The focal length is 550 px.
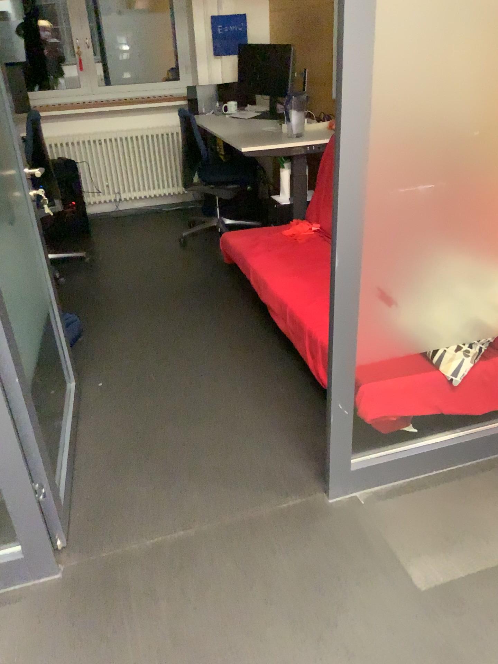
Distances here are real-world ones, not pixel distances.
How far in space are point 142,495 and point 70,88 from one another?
3.95 meters

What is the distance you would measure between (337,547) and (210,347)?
53.8 inches

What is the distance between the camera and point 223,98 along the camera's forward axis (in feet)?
15.8

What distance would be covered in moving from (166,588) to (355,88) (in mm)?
1454

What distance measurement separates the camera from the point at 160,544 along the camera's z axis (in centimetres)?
177

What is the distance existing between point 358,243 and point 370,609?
1.01 meters

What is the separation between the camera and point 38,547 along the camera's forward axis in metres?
1.64

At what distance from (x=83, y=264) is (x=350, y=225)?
118 inches

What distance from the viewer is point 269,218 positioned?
3826 mm

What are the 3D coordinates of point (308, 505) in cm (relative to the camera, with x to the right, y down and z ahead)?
(21, 62, 188)

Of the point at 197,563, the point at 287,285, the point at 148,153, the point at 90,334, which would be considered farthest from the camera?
the point at 148,153

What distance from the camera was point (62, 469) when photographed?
183 cm

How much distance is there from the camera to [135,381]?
2.62 metres

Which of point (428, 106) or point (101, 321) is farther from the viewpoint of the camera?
point (101, 321)

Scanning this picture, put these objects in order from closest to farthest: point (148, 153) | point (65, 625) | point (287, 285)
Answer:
point (65, 625) < point (287, 285) < point (148, 153)

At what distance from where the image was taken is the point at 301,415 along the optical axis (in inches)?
92.0

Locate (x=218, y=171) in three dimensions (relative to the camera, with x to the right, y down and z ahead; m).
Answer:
(-0.24, -1.21, 4.34)

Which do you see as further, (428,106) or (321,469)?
(321,469)

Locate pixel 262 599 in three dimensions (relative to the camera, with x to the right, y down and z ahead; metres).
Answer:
(0.04, 0.78, 1.58)

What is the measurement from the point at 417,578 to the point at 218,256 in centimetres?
268

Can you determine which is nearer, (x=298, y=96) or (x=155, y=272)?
(x=298, y=96)

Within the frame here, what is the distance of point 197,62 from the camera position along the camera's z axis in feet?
16.0

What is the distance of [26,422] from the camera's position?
1514 mm
